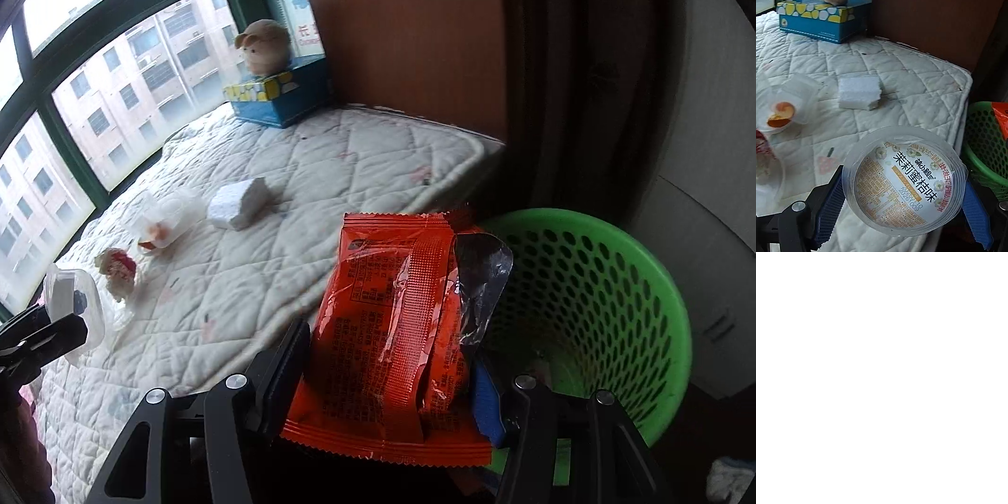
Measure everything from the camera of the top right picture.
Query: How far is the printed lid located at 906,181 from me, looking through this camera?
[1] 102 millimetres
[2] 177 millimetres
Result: [1]
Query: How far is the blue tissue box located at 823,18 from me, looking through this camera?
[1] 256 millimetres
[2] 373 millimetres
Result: [2]
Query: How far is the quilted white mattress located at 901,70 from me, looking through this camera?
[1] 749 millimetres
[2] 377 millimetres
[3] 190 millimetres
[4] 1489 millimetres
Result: [2]
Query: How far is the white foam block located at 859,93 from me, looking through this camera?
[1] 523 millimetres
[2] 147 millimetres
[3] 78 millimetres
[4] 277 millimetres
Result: [4]
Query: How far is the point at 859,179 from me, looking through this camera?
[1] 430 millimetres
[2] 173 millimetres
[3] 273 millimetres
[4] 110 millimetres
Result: [4]
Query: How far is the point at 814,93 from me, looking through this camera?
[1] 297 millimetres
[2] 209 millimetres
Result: [1]
